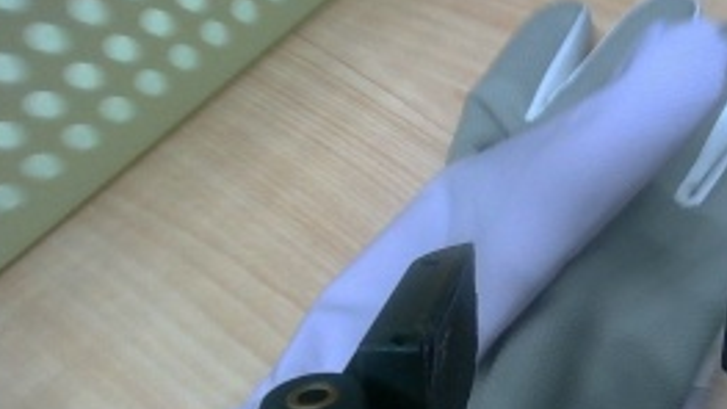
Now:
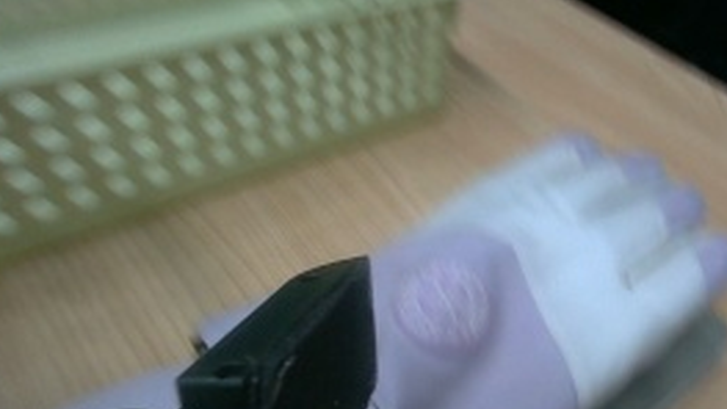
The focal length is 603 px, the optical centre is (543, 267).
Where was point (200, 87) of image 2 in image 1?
[26, 21]
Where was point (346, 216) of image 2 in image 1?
[311, 136]
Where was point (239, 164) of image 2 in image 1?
[144, 115]
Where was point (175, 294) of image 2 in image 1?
[139, 312]
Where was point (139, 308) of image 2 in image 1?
[102, 346]
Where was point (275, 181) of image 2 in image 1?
[203, 120]
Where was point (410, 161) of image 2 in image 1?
[363, 34]
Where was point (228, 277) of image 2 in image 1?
[195, 268]
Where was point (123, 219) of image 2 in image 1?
[33, 238]
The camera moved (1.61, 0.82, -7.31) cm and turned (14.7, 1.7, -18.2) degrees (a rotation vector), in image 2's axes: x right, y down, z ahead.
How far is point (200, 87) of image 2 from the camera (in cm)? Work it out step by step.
Same point in image 1: (26, 21)
Lens distortion: small
Corrected for the turn = (26, 21) rotated by (-14.7, -1.7, 18.2) degrees = (119, 45)
Shift in x = 119 - 200 = -81 px
Pixels from centre = 119 - 543 = -424 px
Depth = (focal length * move right - pixels from centre * move ahead) / shift = (603 * 1.61 - (-424) * (-7.31)) / (-81) = (970.83 - 3099.44) / (-81) = -2128.61 / (-81) = 26.3 cm
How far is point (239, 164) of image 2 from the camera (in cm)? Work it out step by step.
Same point in image 1: (144, 115)
Lens distortion: small
Corrected for the turn = (144, 115) rotated by (-14.7, -1.7, 18.2) degrees = (183, 155)
Shift in x = 183 - 239 = -56 px
Pixels from centre = 183 - 543 = -360 px
Depth = (focal length * move right - pixels from centre * move ahead) / shift = (603 * 1.61 - (-360) * (-7.31)) / (-56) = (970.83 - 2631.6) / (-56) = -1660.77 / (-56) = 29.7 cm
